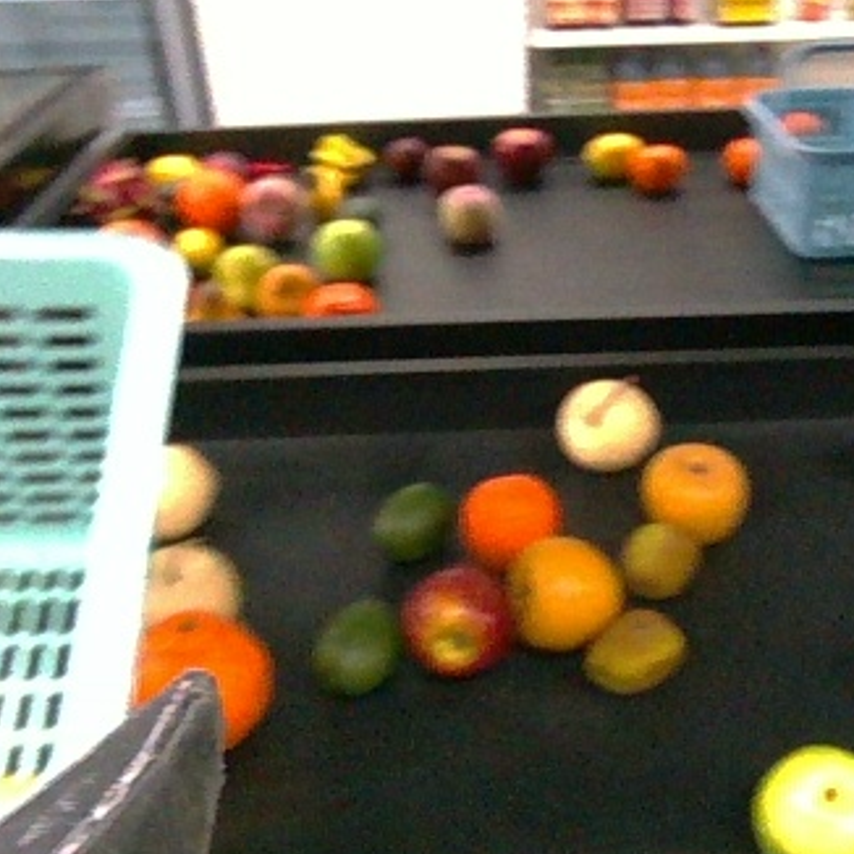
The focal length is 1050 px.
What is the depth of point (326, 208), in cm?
151.7
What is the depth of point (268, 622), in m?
0.810
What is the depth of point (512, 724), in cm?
72.7
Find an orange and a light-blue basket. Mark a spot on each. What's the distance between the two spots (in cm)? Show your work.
Orange: at (567, 590), depth ≈ 75.2 cm
Light-blue basket: at (839, 192), depth ≈ 136.8 cm
Offset in the image plane ≈ 59.1 cm
Depth offset = 136.8 - 75.2 = 61.6 cm
Straight-line distance = √(offset in the image plane² + depth offset²) = √(59.1² + 61.6²) = 85.4 cm
